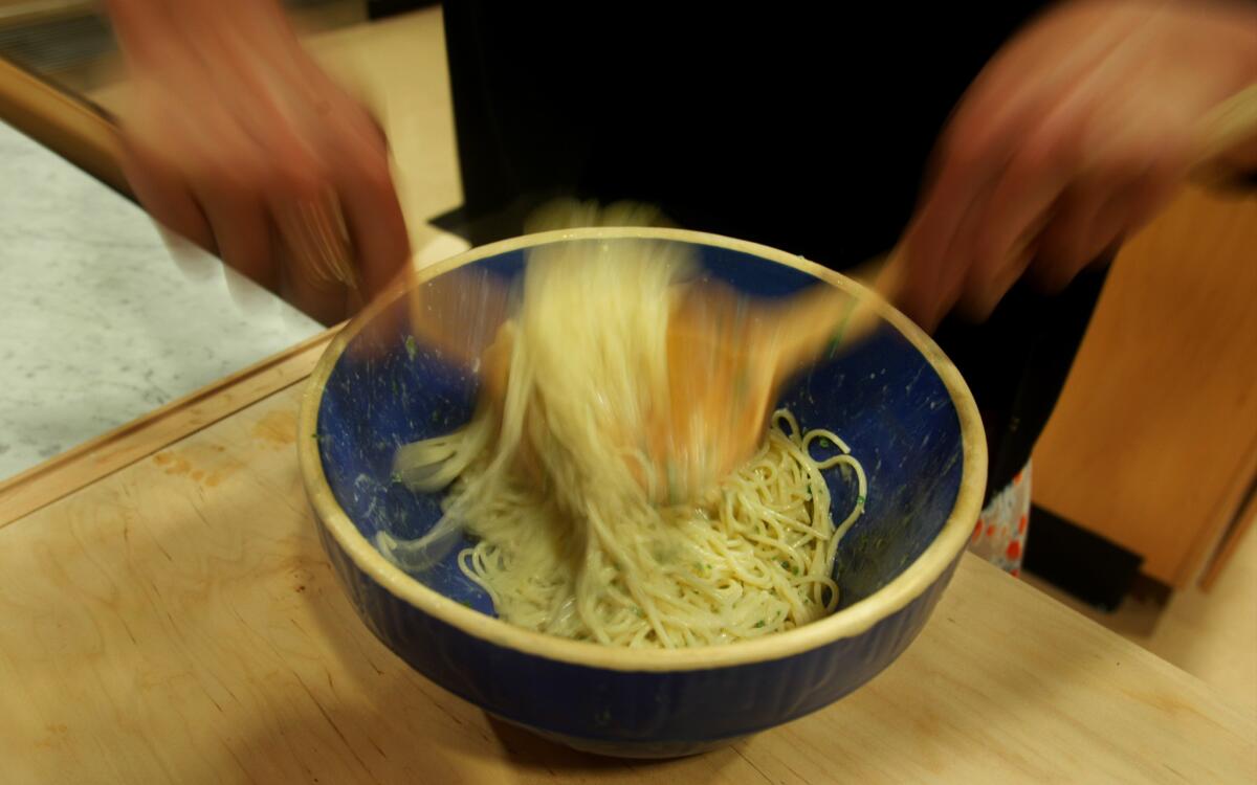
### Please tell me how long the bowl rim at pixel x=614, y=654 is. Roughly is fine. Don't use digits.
Two hundred ninety-four millimetres.

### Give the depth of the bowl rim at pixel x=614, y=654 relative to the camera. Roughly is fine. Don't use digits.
Four hundred sixty-eight millimetres.

